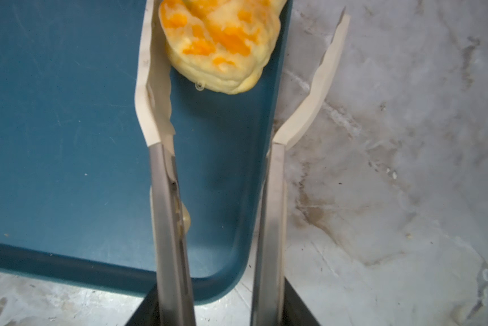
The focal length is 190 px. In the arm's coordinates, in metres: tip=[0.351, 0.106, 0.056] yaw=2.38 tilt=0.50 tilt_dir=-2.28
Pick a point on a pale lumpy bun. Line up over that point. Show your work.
Pale lumpy bun: pixel (221, 34)
Where the gripper would land: (221, 247)
Offset right in the image ≈ 0.001 m
Offset up in the image ≈ 0.109 m
Image right, in the arm's axes = (cos(yaw), sin(yaw)) = (cos(2.38), sin(2.38)) = (-0.724, 0.690)
Image up, in the arm's axes = (-sin(yaw), cos(yaw)) = (-0.690, -0.724)
Move = offset right × image right + offset up × image up = 0.001 × (-0.724, 0.690) + 0.109 × (-0.690, -0.724) = (-0.076, -0.078) m
New position = tip + move = (0.351, 0.106) + (-0.076, -0.078) = (0.275, 0.028) m
Length of the move = √((-0.076)² + (-0.078)²) = 0.109 m
Lined up before moving (within 0.02 m)? 0.109 ≥ 0.02, so no
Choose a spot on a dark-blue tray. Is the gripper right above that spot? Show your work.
Dark-blue tray: pixel (54, 215)
Where the gripper would land: (221, 247)
Offset right in the image ≈ -0.115 m
Offset up in the image ≈ 0.021 m
Image right, in the arm's axes = (cos(yaw), sin(yaw)) = (cos(2.38), sin(2.38)) = (-0.724, 0.690)
Image up, in the arm's axes = (-sin(yaw), cos(yaw)) = (-0.690, -0.724)
Move = offset right × image right + offset up × image up = -0.115 × (-0.724, 0.690) + 0.021 × (-0.690, -0.724) = (0.069, -0.095) m
New position = tip + move = (0.351, 0.106) + (0.069, -0.095) = (0.420, 0.011) m
Length of the move = √(0.069² + (-0.095)²) = 0.117 m
Lined up (within 0.02 m)? 0.117 ≥ 0.02, so no
